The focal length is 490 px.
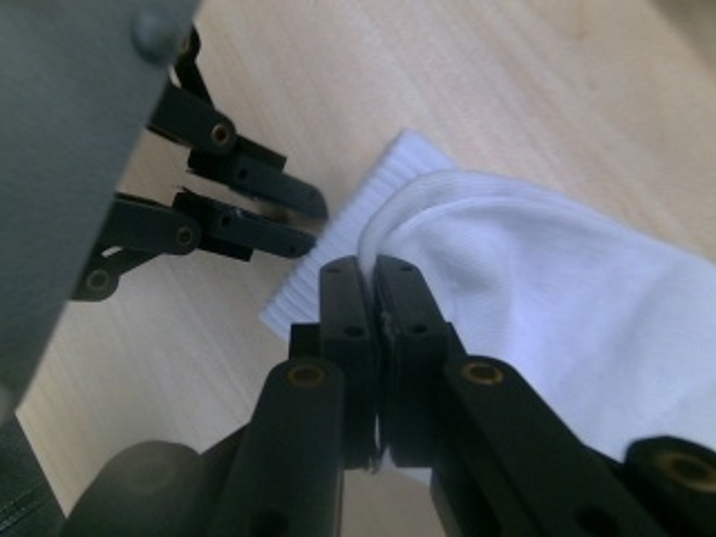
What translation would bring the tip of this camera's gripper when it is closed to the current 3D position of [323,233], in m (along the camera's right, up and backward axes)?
(-0.012, 0.018, -0.048)

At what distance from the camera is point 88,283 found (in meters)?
0.09

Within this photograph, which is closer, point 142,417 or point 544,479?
point 544,479

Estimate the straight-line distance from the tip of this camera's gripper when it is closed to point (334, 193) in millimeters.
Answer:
59

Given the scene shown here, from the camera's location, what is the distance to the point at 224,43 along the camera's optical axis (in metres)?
0.17

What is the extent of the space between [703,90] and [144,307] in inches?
7.46

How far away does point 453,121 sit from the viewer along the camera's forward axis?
6.12 inches

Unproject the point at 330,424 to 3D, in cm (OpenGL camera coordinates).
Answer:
(-0.4, -2.4, -7.4)

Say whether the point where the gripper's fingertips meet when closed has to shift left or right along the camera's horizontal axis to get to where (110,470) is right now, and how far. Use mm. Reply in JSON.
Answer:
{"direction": "left", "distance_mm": 35}

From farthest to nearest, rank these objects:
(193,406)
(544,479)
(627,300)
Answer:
1. (193,406)
2. (627,300)
3. (544,479)

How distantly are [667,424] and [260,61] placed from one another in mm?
170

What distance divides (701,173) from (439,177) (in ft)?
0.24

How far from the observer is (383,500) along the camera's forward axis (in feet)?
0.52

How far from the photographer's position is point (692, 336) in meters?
0.14

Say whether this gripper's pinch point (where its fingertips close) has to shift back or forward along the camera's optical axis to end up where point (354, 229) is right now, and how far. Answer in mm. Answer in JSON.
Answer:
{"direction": "forward", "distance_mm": 46}

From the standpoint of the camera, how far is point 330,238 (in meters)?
0.16

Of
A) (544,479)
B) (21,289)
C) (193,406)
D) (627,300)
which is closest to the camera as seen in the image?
(21,289)

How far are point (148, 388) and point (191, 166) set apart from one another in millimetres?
94

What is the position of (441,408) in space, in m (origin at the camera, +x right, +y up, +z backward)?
(0.015, -0.025, -0.090)

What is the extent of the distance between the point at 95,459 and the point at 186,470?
13.8 cm

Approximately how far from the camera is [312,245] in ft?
0.49

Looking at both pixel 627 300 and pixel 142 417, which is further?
pixel 142 417

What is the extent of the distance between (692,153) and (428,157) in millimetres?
74

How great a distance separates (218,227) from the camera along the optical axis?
0.395 feet

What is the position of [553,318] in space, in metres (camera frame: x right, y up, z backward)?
(0.059, -0.015, -0.152)

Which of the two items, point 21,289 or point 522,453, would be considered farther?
point 522,453

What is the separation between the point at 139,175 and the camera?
171mm
